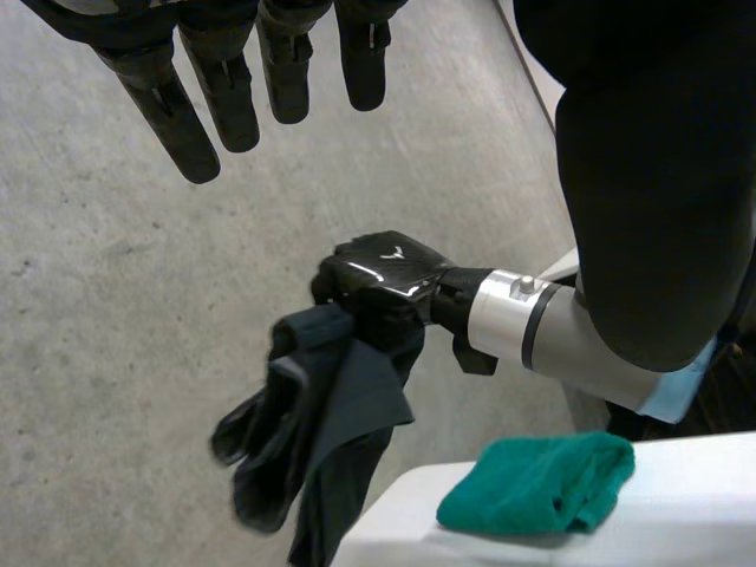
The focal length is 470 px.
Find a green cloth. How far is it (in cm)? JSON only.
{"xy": [536, 483], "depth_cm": 55.9}
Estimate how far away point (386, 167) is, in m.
1.202
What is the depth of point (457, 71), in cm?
169.5
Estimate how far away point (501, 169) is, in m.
1.737
